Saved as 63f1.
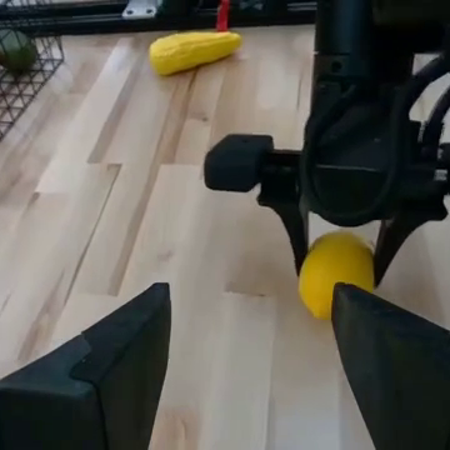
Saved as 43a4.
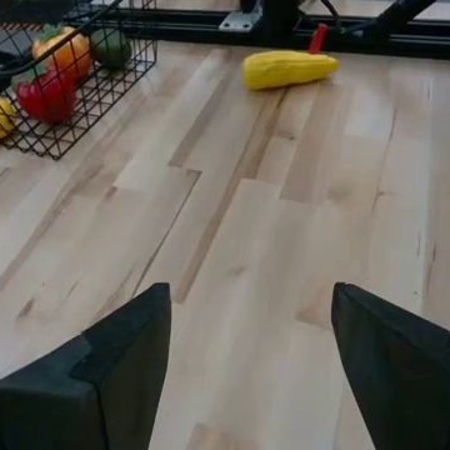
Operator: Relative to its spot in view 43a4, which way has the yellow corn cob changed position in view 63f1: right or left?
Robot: left
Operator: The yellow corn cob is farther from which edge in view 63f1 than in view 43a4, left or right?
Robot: right
